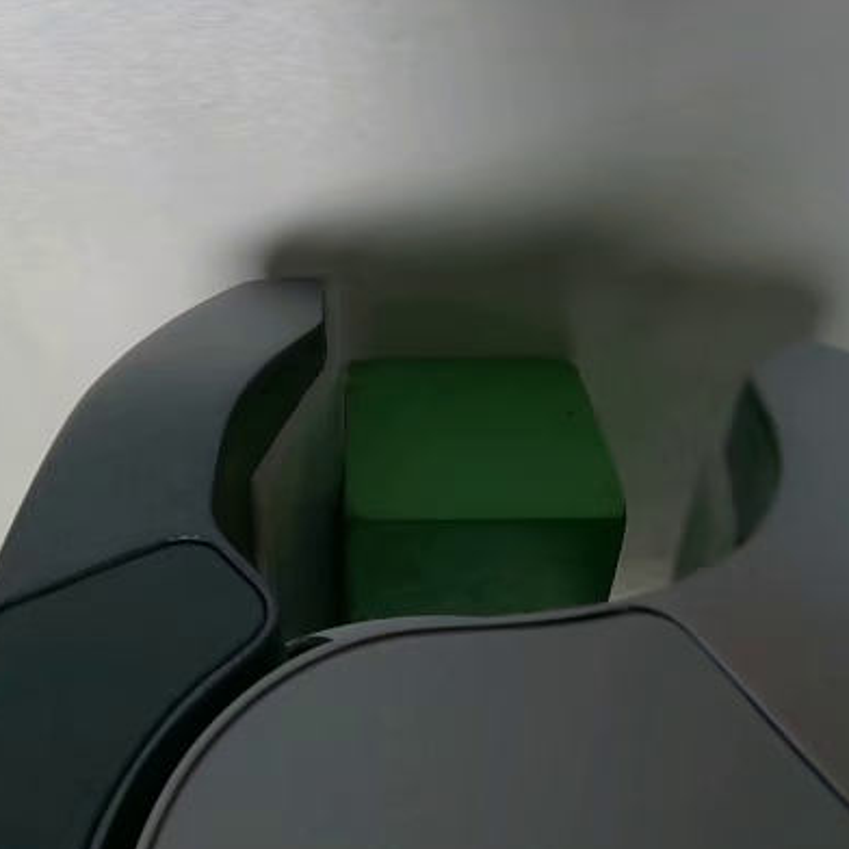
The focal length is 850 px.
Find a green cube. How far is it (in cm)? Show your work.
Position in the image: (481, 486)
Endpoints: (344, 491), (617, 484)
Span in the image = sqrt((617 - 344)**2 + (491 - 484)**2) = 273 px
Real span ~ 3.6 cm
Depth = focal length * real span / span in the image = 850 * 3.6 / 273 = 11.2 cm
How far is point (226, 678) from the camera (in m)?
0.067
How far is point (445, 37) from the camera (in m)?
0.107
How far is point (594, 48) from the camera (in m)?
0.107
